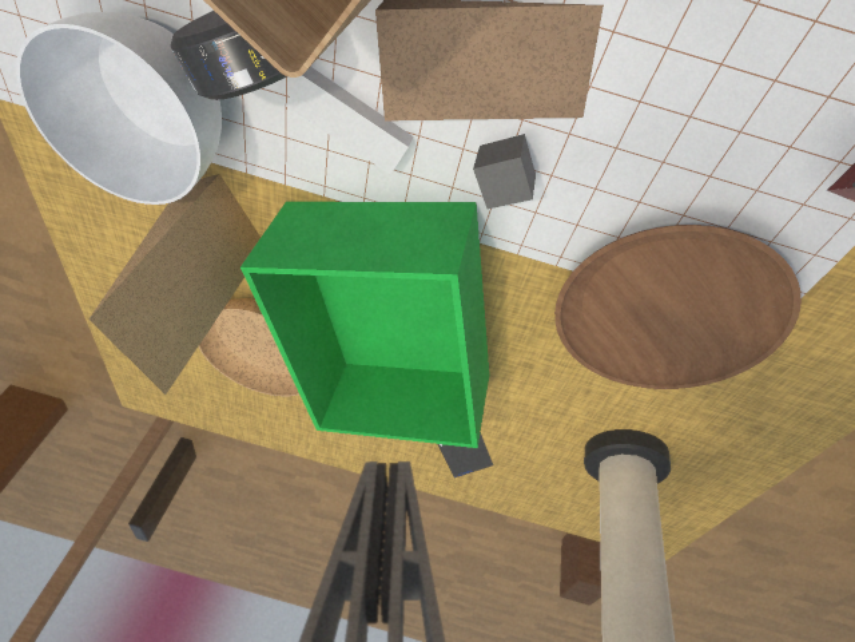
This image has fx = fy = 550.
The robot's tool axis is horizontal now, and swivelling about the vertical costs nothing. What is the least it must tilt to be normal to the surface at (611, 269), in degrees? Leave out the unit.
88
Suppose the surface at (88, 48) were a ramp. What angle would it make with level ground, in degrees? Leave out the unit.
61
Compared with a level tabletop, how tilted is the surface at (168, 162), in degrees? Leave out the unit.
68
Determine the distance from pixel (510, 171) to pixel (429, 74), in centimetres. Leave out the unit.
8.0
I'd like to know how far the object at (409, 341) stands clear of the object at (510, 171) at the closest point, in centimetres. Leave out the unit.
2.0
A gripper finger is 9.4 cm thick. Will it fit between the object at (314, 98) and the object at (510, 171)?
no
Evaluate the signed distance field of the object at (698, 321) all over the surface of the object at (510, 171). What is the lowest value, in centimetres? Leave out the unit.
7.0
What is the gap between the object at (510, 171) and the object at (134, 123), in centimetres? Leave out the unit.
18.0
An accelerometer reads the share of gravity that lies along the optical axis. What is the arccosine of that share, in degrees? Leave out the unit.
47
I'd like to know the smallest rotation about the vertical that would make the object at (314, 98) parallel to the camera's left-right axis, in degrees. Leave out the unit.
31
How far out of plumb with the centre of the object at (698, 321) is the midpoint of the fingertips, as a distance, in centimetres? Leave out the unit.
23.7
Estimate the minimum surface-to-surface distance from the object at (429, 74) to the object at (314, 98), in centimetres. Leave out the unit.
1.1
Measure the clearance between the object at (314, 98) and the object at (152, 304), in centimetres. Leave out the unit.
10.8
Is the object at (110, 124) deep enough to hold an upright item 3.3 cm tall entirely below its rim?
yes
